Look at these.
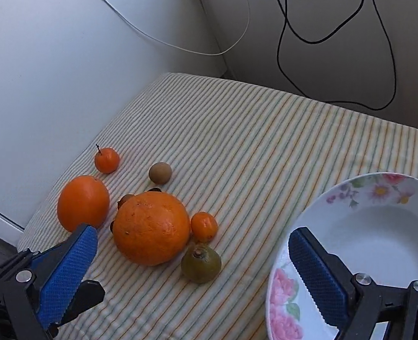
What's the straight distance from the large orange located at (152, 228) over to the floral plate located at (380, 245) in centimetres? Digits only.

19.0

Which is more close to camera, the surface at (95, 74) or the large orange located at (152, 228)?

large orange located at (152, 228)

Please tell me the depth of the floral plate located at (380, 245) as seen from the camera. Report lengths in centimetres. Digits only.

14.8

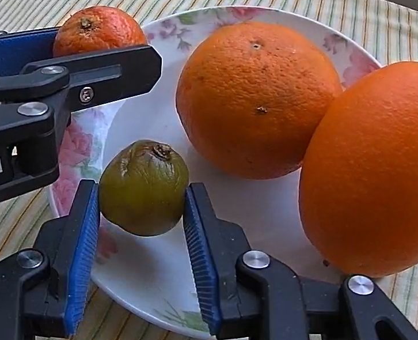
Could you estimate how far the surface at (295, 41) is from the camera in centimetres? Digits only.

13.8

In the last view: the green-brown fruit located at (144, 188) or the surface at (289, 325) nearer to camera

surface at (289, 325)

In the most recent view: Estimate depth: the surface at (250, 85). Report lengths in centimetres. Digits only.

13.0

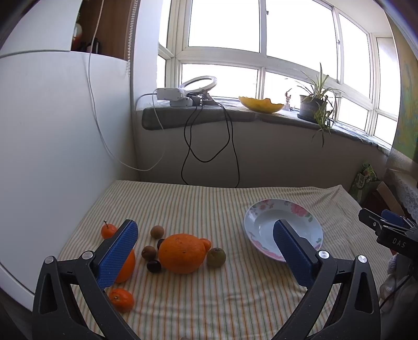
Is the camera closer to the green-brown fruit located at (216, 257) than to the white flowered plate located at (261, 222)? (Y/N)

Y

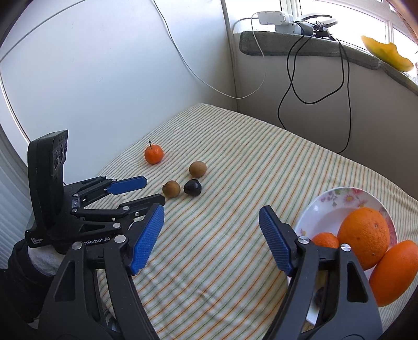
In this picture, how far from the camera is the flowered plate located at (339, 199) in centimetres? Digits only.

15.3

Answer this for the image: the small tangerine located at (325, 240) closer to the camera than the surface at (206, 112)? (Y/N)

Y

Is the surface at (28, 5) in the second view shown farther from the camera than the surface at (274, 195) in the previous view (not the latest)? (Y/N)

N

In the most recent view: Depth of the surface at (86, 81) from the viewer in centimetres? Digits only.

21.4

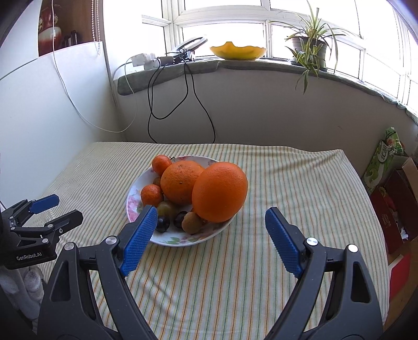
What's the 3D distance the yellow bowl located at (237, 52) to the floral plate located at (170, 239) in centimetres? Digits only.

49.8

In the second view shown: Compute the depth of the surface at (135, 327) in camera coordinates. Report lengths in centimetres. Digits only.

14.0

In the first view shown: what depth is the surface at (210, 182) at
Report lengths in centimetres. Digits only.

25.2

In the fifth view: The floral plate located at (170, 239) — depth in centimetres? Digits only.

17.8

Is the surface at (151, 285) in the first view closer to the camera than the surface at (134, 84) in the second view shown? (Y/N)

N

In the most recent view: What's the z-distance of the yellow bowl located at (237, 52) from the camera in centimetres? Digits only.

39.1

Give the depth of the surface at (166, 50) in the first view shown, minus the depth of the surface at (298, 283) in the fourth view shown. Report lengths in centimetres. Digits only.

40.0

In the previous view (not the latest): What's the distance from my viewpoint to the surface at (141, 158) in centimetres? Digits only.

32.2

